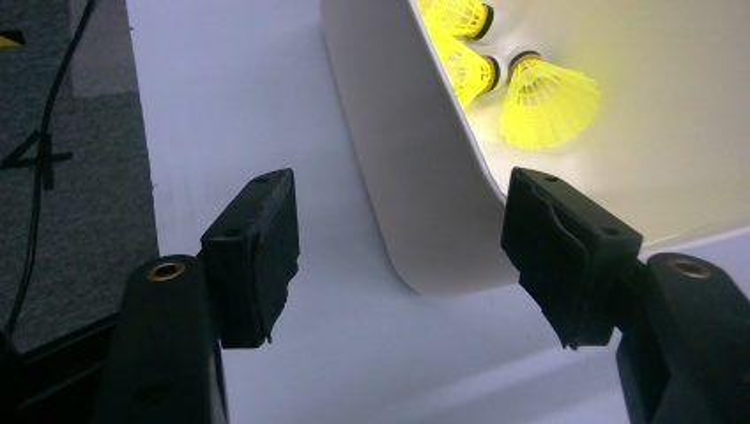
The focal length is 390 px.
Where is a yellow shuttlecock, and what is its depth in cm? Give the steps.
Pixel: (551, 105)
Opposite edges: (506, 95), (595, 112)
Apparent span = √((595 - 506)² + (112 - 95)²) = 91 px
True span ≈ 6.2 cm
Depth = focal length · true span / apparent span = 390 · 6.2 / 91 = 26.6 cm
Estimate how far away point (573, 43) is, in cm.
28.2
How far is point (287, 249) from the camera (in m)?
0.097
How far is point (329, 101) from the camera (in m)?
0.280
